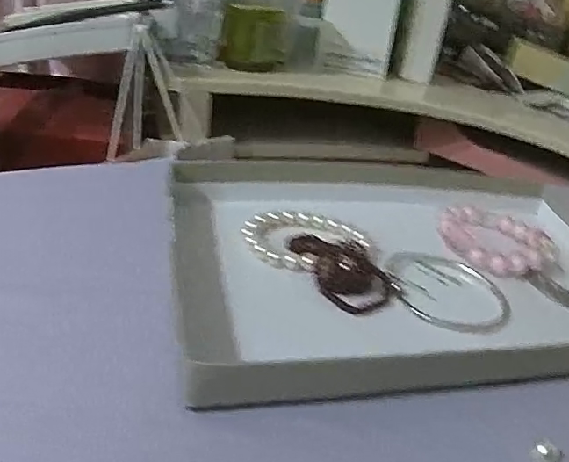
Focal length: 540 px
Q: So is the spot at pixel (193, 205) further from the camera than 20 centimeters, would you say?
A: yes
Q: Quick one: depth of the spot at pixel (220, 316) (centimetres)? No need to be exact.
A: ~26 centimeters
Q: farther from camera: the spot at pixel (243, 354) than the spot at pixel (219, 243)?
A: no
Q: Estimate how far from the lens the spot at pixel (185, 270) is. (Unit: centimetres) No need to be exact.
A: ~29 centimeters
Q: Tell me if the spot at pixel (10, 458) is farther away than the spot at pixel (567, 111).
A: no
